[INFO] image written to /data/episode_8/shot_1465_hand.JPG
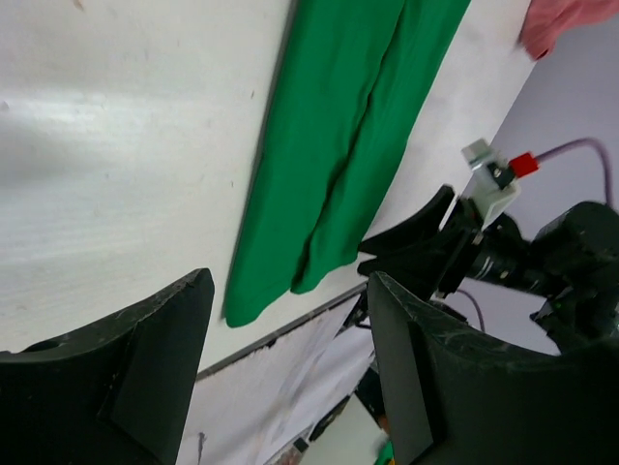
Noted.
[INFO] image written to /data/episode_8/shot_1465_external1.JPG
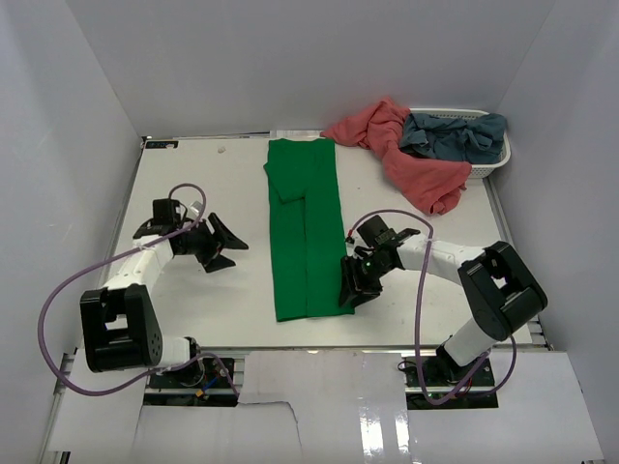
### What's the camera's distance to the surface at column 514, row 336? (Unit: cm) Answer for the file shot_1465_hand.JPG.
83.9 cm

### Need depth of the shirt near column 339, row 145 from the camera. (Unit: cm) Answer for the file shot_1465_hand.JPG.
29.7 cm

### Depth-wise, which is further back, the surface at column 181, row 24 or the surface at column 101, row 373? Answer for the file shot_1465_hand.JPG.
the surface at column 181, row 24

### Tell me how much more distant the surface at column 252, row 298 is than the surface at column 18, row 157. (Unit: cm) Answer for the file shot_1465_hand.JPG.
17.7 cm

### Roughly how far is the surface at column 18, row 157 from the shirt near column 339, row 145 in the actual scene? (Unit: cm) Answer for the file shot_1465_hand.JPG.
21.1 cm

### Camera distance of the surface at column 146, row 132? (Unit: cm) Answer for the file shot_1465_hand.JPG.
17.4 cm

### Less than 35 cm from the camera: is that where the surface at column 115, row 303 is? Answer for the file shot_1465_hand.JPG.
yes

